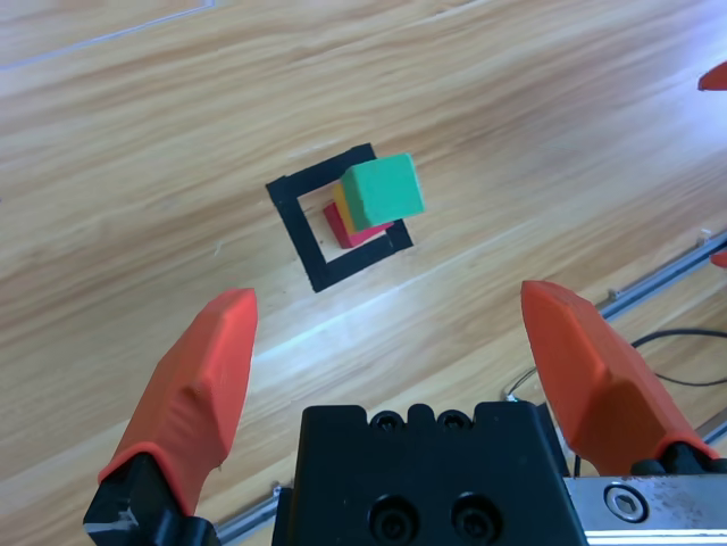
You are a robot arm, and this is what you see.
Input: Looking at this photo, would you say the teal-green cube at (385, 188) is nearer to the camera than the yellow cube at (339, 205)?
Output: Yes
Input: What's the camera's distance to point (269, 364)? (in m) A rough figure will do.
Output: Roughly 0.38 m
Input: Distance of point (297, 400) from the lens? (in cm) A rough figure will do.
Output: Roughly 39 cm
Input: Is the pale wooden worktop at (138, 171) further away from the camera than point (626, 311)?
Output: No
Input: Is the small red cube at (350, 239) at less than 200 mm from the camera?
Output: No
